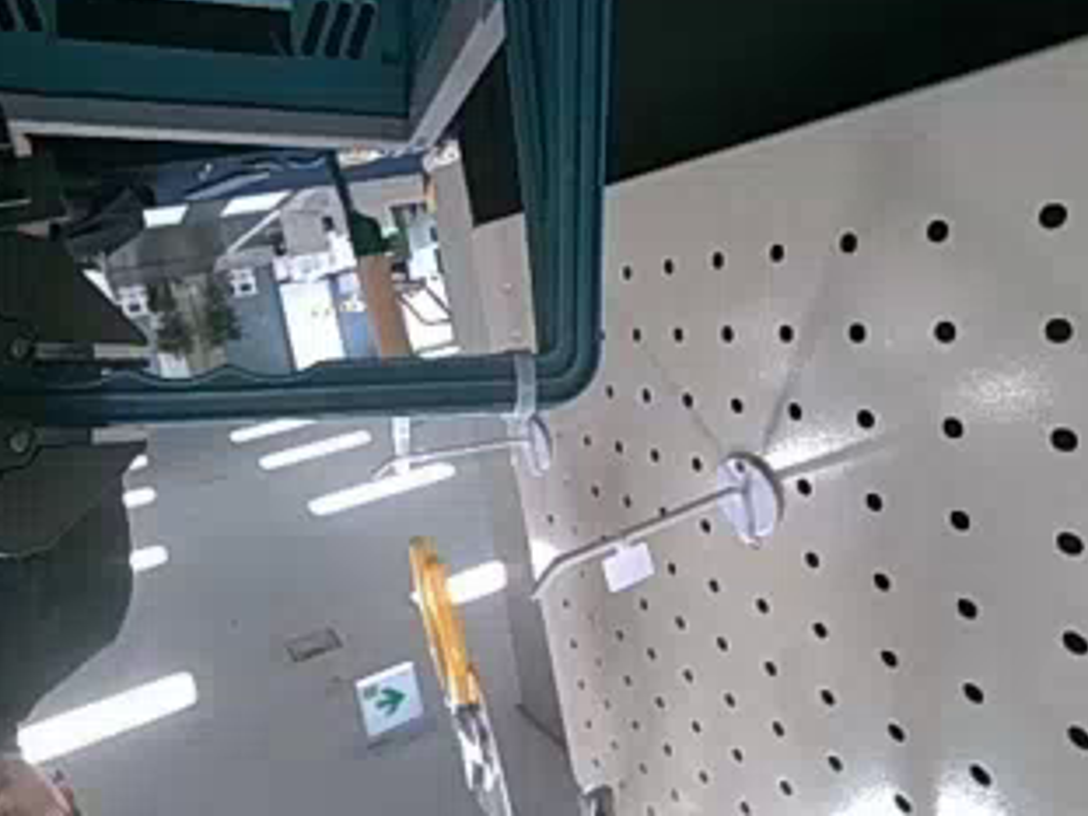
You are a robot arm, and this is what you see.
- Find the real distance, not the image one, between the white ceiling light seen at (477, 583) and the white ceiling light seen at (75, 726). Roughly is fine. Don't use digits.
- One hundred ninety-six centimetres
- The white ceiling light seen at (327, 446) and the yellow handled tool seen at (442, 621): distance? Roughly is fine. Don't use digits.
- Four hundred forty-four centimetres
